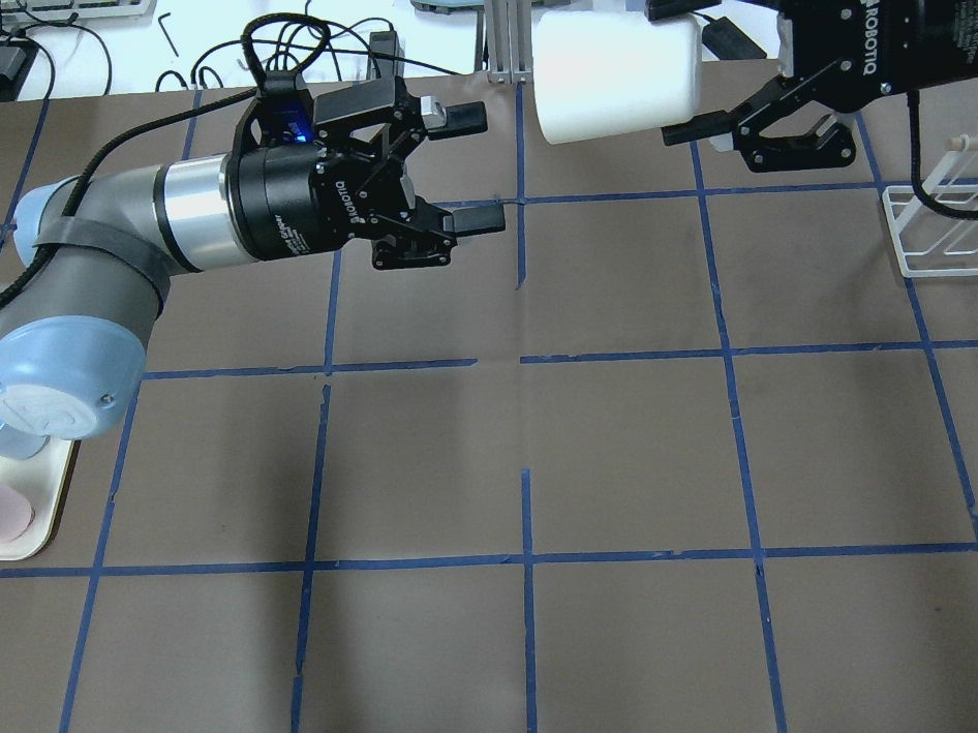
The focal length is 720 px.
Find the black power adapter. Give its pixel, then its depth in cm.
(724, 38), 115.7 cm
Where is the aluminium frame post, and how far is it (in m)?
(508, 24), 0.973 m
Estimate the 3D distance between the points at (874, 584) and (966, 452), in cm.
19.1
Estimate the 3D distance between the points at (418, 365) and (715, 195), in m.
0.455
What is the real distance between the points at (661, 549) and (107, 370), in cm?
57.5
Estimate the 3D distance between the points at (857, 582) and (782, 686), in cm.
13.7
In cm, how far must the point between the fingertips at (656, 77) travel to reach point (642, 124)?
2.7
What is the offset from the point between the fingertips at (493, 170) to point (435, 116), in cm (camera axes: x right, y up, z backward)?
-3.4, 1.9, 5.0
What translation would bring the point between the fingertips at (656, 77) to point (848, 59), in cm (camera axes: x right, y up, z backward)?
9.3, -0.3, 3.0
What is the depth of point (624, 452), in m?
0.829
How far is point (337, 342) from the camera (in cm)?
90.9
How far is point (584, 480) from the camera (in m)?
0.817
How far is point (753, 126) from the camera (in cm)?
40.4
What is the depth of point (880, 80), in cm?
38.7
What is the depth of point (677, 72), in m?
0.386
